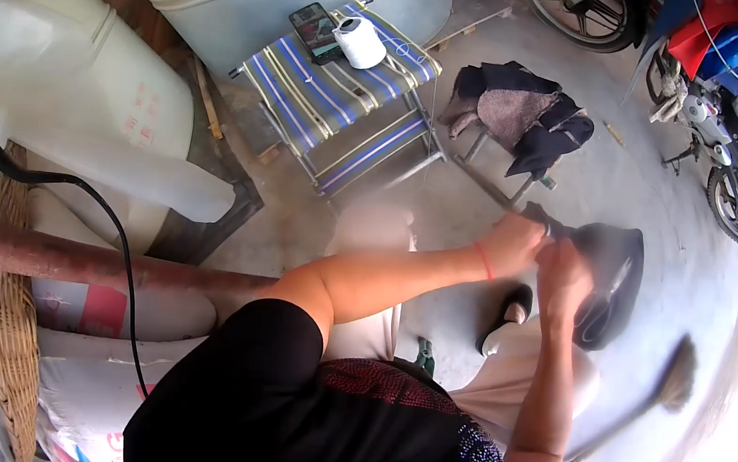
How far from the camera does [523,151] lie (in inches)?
20.96

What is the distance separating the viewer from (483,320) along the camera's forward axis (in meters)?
0.724

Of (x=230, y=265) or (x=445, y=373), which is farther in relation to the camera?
(x=230, y=265)

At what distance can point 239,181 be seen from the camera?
0.903m

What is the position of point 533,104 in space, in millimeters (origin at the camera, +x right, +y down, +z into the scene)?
(359, -270, 508)

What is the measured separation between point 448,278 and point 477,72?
19.72 inches

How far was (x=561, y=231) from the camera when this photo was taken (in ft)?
0.976

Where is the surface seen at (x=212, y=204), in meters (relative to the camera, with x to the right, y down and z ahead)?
(-0.418, -0.069, 0.692)

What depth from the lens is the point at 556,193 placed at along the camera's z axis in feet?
2.431

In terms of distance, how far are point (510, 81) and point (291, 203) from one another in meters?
0.687

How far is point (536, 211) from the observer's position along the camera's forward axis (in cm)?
33.5

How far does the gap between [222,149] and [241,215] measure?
272mm

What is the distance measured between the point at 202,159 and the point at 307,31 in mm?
620

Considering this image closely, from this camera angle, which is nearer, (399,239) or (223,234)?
(399,239)

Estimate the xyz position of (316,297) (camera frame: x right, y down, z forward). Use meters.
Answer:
(-0.050, 0.064, 0.271)

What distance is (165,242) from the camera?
84.4 cm

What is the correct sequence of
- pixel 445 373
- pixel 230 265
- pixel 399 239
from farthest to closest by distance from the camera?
pixel 230 265 > pixel 445 373 > pixel 399 239

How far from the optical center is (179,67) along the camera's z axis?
0.977 metres

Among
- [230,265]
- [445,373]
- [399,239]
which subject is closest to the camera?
[399,239]

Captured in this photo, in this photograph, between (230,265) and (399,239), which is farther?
(230,265)

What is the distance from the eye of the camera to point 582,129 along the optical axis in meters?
0.498

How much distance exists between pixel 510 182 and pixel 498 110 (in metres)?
0.280

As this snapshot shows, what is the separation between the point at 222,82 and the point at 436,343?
1192mm
